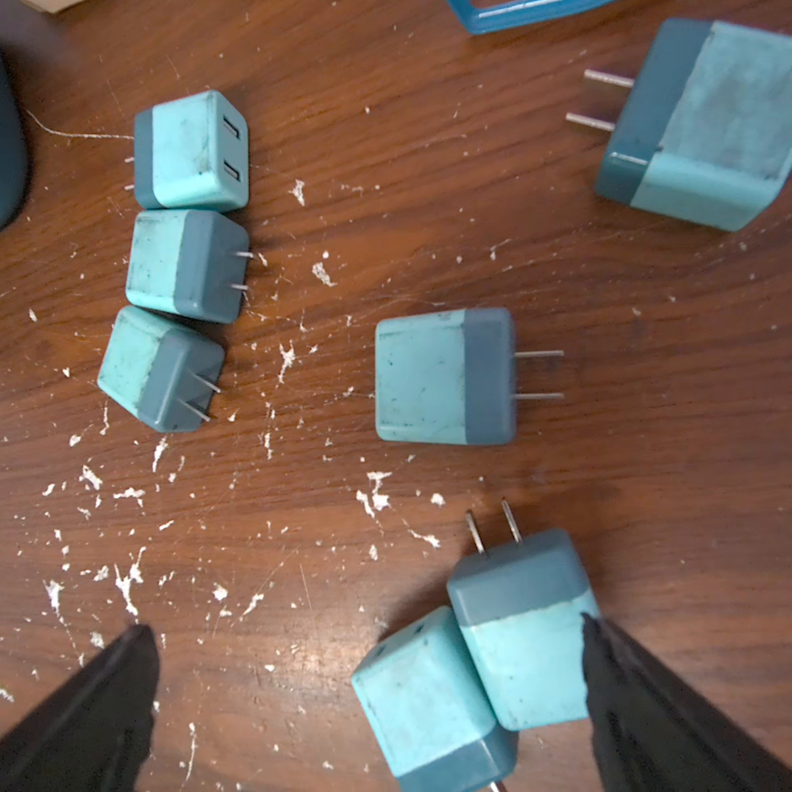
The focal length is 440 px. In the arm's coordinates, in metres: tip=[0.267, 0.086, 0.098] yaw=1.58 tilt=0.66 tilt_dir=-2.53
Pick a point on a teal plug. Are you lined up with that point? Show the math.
Teal plug: at (191, 163)
Where the gripper would land if lowered straight down: (441, 552)
Offset right in the image ≈ -0.098 m
Offset up in the image ≈ 0.150 m
Image right, in the arm's axes = (cos(yaw), sin(yaw)) = (cos(1.58), sin(1.58)) = (-0.009, 1.000)
Image up, in the arm's axes = (-sin(yaw), cos(yaw)) = (-1.000, -0.009)
Move = offset right × image right + offset up × image up = -0.098 × (-0.009, 1.000) + 0.150 × (-1.000, -0.009) = (-0.149, -0.099) m
Goal = tip + move = (0.267, 0.086) + (-0.149, -0.099) = (0.118, -0.013) m
Length of the move = √((-0.149)² + (-0.099)²) = 0.179 m
Lined up (within 0.02 m)? 0.179 ≥ 0.02, so no
